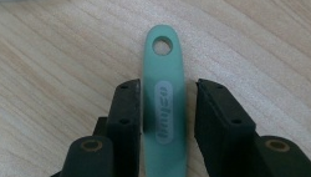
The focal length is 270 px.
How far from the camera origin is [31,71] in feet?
0.37

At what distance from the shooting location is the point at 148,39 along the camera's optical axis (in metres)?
0.11

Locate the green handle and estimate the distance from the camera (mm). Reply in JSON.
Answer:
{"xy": [164, 122], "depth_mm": 90}

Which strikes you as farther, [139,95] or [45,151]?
[45,151]

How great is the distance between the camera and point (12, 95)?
0.11 metres

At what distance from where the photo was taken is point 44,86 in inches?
4.49

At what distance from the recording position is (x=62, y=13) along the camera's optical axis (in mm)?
113

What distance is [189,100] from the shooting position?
0.11m

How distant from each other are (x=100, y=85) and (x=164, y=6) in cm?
4.3

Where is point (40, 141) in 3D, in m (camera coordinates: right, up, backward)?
(-0.050, -0.023, -0.115)

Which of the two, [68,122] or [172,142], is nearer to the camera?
[172,142]

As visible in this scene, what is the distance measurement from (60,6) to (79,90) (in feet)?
0.12

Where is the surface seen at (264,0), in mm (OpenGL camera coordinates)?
(45, 36, -112)

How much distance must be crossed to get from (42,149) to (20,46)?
0.04 meters

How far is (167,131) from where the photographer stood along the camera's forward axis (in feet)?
0.29

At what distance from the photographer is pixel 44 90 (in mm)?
114

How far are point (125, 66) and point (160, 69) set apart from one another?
0.091 feet
